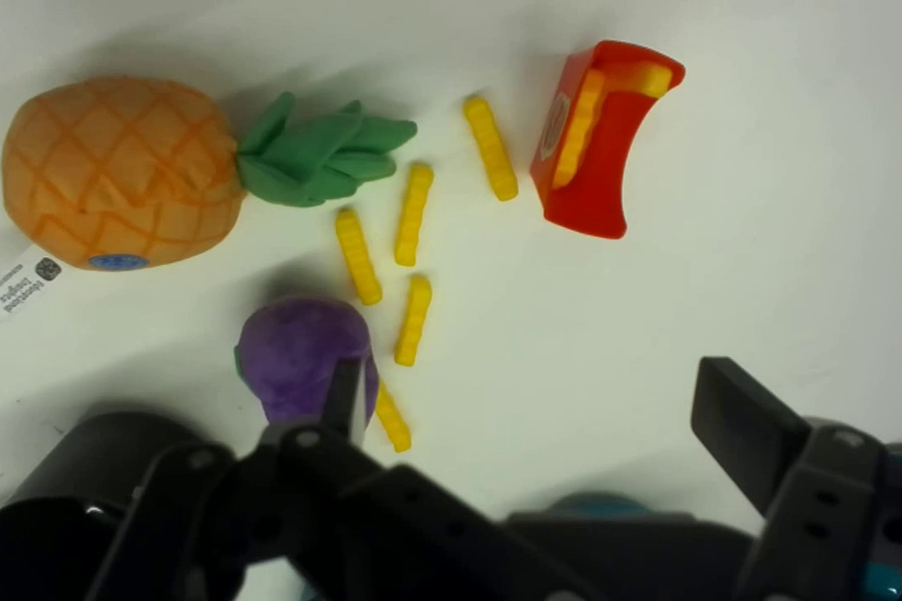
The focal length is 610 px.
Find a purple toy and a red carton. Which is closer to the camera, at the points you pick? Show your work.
Purple toy: pixel (303, 342), depth ~ 29.8 cm
Red carton: pixel (604, 195), depth ~ 26.9 cm
Compare the depths: 26.9 < 29.8
Answer: red carton
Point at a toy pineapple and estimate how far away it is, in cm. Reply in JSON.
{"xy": [124, 171], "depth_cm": 23.9}
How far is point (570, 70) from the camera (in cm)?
28.3
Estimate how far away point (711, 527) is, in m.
0.094
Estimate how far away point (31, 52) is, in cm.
29.1
